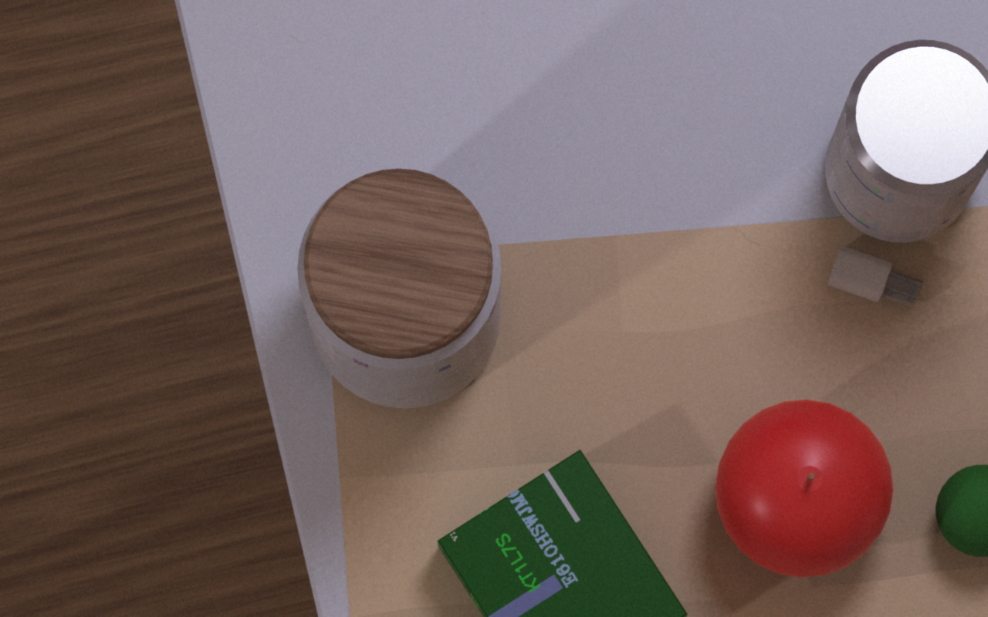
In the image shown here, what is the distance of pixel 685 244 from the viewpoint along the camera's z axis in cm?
191.6

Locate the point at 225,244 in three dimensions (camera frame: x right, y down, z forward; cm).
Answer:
(-16.6, -3.9, 269.7)

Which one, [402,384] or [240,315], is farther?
[240,315]

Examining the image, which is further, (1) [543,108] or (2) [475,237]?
(1) [543,108]

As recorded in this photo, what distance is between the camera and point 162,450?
2.677 metres

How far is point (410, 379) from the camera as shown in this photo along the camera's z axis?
5.951 feet

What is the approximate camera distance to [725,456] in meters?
1.857

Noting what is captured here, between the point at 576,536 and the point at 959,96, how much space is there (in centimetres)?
25.2

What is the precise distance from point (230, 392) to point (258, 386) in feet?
0.059

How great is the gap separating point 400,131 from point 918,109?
0.250m

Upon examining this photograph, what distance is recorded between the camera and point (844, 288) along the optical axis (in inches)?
74.97

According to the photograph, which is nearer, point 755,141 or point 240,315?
point 755,141

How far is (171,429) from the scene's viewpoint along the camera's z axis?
105.46 inches

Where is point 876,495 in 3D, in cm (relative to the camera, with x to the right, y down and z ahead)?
(16.2, 7.9, 184.0)

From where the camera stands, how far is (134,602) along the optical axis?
2.662 m

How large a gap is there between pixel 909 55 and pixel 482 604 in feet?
0.976

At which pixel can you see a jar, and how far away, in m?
[401,287], 1.767 m

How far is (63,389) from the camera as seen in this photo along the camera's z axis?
105.61 inches
